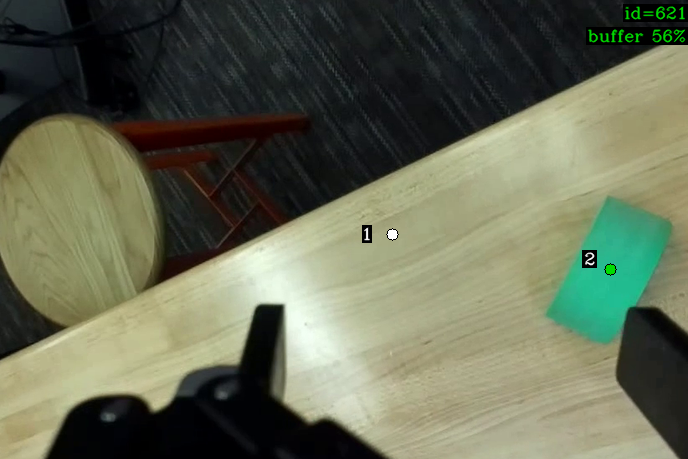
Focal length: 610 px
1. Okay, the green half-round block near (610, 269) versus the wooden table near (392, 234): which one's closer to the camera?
The green half-round block
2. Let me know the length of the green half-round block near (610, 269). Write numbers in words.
Eight centimetres
